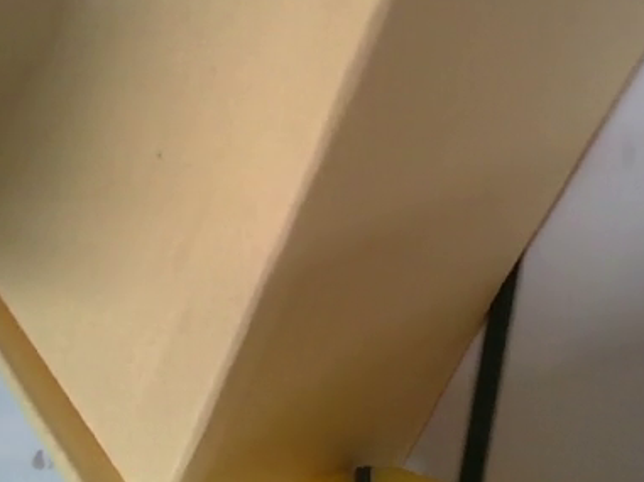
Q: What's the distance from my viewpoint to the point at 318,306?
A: 0.069 metres.
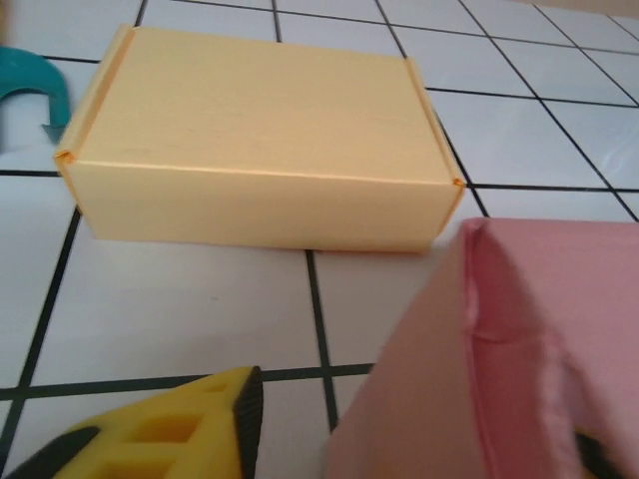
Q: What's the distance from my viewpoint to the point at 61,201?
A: 0.172 metres.
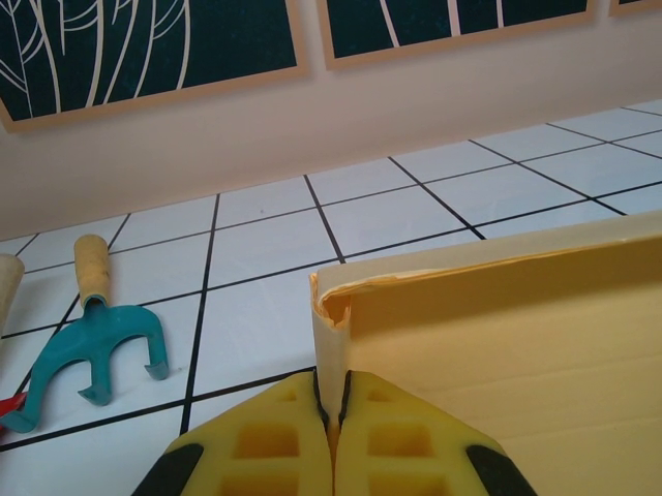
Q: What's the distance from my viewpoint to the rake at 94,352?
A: 0.238 metres.
